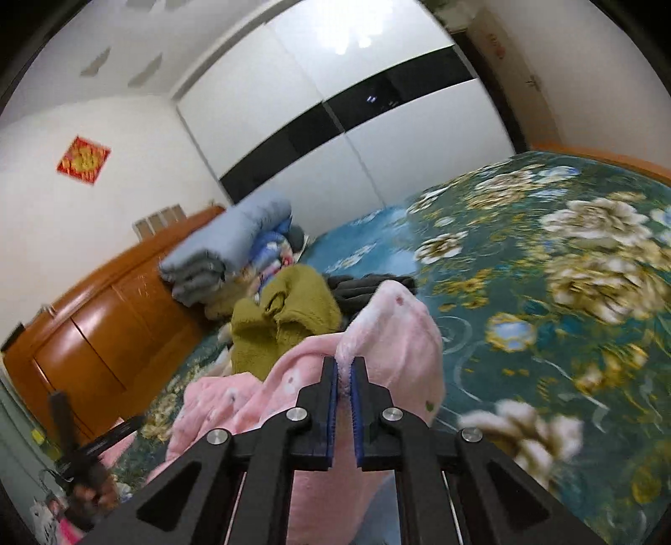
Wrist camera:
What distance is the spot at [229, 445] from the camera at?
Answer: The camera is 0.2 feet from the spot at [229, 445].
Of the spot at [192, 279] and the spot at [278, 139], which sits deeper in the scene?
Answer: Farther: the spot at [278, 139]
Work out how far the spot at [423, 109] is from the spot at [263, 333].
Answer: Approximately 5.6 feet.
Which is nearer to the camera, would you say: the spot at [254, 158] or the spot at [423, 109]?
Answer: The spot at [423, 109] is closer to the camera.
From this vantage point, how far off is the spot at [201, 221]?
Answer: 4.9 feet, roughly.
